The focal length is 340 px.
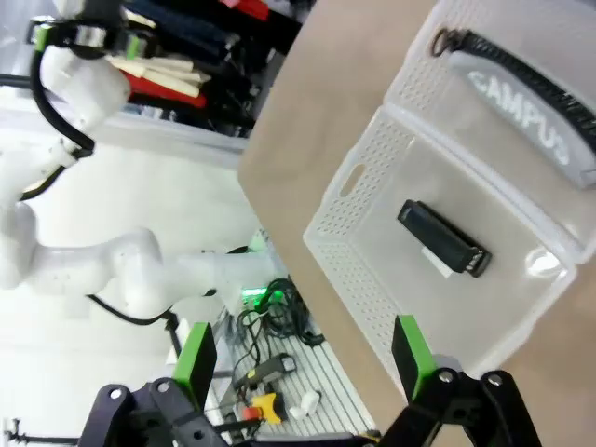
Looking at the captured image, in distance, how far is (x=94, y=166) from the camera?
1419mm

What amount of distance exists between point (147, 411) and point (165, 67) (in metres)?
1.77

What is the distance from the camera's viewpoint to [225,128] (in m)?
2.43

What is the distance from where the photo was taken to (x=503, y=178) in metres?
0.32

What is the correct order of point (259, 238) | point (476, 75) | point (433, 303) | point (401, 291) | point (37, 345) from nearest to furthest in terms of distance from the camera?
point (476, 75) < point (433, 303) < point (401, 291) < point (259, 238) < point (37, 345)

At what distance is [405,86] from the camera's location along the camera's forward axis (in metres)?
0.37

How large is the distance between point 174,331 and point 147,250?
605 mm

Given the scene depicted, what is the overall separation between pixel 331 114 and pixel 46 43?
1.516 feet

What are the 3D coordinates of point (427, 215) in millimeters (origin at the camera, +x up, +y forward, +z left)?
(14, 358, -142)

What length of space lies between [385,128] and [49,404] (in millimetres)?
3011

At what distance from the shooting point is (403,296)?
1.362 ft

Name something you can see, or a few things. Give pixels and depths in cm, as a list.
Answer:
- small black stapler (443, 239): 32.7 cm

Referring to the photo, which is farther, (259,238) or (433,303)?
(259,238)

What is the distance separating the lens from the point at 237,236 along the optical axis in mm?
2127

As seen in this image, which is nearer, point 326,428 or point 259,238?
point 326,428

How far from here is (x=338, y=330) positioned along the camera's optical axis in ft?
1.66

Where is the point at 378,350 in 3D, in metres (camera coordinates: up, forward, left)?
(-0.133, 0.348, -0.086)

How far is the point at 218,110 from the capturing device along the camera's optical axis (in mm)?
2341
